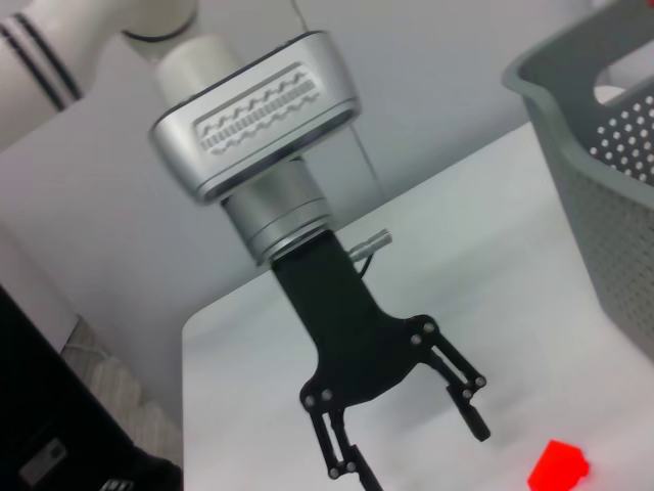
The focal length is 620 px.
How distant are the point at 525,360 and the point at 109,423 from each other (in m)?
0.534

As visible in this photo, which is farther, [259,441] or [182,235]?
[182,235]

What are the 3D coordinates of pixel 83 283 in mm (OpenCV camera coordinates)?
(-291, 42, 727)

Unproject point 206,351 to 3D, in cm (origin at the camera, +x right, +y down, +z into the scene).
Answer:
(-13.7, 11.2, 67.2)

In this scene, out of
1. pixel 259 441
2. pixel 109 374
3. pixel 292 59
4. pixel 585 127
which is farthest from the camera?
pixel 109 374

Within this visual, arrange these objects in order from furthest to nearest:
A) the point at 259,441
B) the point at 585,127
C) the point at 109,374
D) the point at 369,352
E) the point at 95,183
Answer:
the point at 109,374
the point at 95,183
the point at 259,441
the point at 585,127
the point at 369,352

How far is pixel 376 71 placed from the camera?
726mm

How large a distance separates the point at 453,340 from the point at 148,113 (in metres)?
0.410

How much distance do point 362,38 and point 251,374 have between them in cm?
39.3

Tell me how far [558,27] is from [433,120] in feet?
0.603

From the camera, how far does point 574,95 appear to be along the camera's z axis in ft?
1.359

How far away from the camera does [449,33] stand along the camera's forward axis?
72.9 cm

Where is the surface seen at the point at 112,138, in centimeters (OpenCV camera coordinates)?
(-23.9, -11.9, 67.8)

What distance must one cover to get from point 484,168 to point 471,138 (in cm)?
9.1

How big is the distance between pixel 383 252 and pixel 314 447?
24.8 centimetres

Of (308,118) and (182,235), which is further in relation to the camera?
(182,235)

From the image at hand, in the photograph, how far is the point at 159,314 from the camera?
0.765 metres

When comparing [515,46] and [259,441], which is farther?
[515,46]

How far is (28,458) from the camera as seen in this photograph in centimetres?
68.6

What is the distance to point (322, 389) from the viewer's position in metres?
0.360

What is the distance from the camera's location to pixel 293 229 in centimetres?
35.3

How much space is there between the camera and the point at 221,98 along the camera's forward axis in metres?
0.316

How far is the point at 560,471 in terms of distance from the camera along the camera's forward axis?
35.5 centimetres
